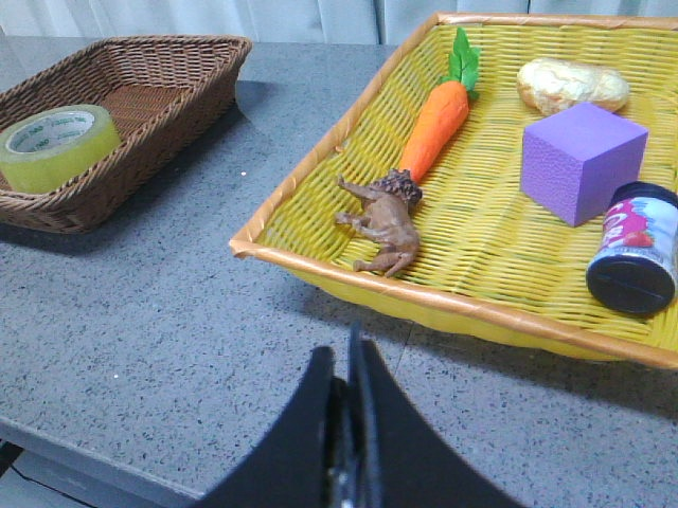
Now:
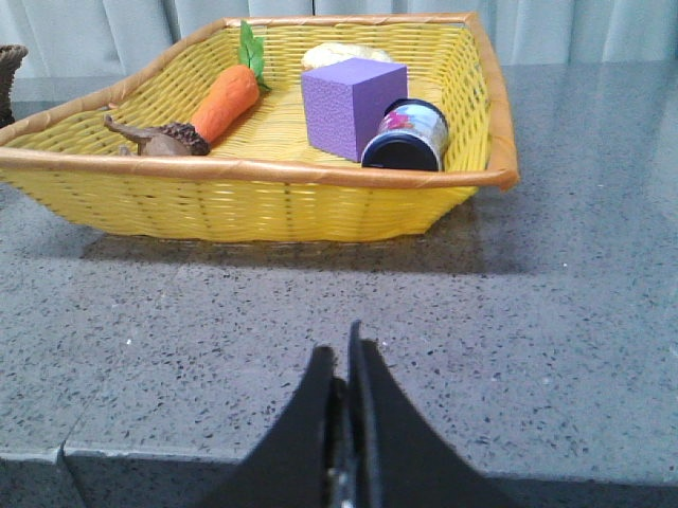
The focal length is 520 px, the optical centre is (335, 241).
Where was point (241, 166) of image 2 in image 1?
[480, 312]
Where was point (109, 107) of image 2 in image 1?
[336, 150]
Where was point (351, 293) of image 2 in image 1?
[565, 425]
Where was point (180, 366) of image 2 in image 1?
hidden
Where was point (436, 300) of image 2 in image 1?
[654, 455]
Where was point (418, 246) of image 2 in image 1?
[638, 370]
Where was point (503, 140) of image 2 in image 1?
out of view
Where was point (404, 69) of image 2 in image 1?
[645, 135]
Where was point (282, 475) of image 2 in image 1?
on the gripper
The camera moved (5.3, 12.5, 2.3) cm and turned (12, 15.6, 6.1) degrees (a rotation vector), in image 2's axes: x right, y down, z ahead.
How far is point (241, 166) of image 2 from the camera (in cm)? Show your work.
Same point in image 1: (480, 312)
Lens distortion: small
With the camera's turn undone = (480, 312) rotated by (-12, -15.6, -6.1) degrees = (351, 414)
Parallax in y = 414 - 166 = 248 px
Pixels from centre = 414 - 241 = 173 px
Depth = (focal length · move down - pixels from centre · move ahead) / parallax = (520 · 12.5 - 173 · 2.3) / 248 = (6500 - 397.9) / 248 = 6102.1 / 248 = 24.6 cm
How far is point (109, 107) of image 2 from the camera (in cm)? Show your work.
Same point in image 1: (336, 150)
Lens distortion: small
With the camera's turn undone = (336, 150) rotated by (-12, -15.6, -6.1) degrees = (187, 267)
Parallax in y = 267 - 107 = 160 px
Pixels from centre = 267 - 241 = 26 px
Depth = (focal length · move down - pixels from centre · move ahead) / parallax = (520 · 12.5 - 26 · 2.3) / 160 = (6500 - 59.8) / 160 = 6440.2 / 160 = 40.3 cm
